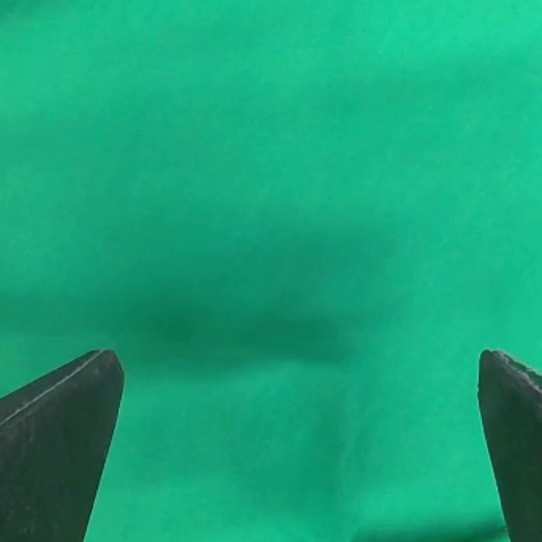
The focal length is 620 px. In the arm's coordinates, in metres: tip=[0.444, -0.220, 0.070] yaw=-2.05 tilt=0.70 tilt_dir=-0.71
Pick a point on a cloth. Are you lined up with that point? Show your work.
Cloth: at (294, 141)
Going straight down, the gripper lands at: (272, 312)
Offset right in the picture ≈ 0.007 m
Offset up in the picture ≈ 0.053 m
Picture right, in the arm's axes = (cos(yaw), sin(yaw)) = (cos(-2.05), sin(-2.05)) = (-0.461, -0.887)
Picture up, in the arm's axes = (-sin(yaw), cos(yaw)) = (0.887, -0.461)
Move = offset right × picture right + offset up × picture up = 0.007 × (-0.461, -0.887) + 0.053 × (0.887, -0.461) = (0.044, -0.031) m
New position = tip + move = (0.444, -0.220) + (0.044, -0.031) = (0.488, -0.251) m
Length of the move = √(0.044² + (-0.031)²) = 0.054 m
Lined up (within 0.02 m)? 0.054 ≥ 0.02, so no
